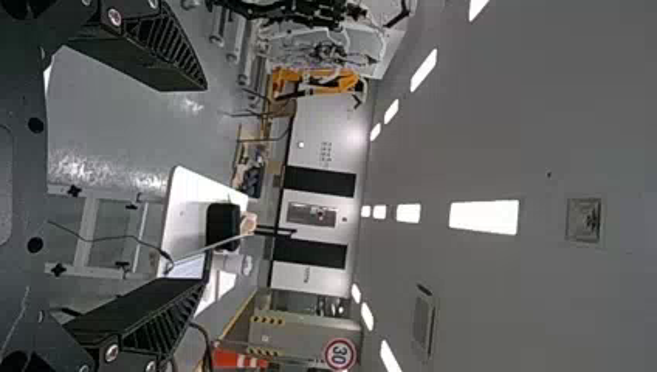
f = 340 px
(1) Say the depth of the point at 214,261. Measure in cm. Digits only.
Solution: 155.4
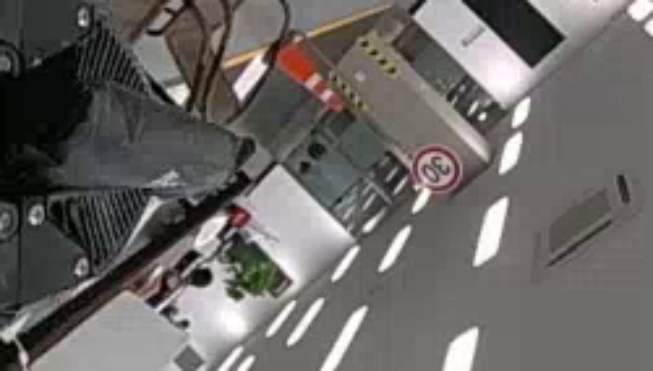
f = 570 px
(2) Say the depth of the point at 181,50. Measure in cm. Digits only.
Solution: 198.2
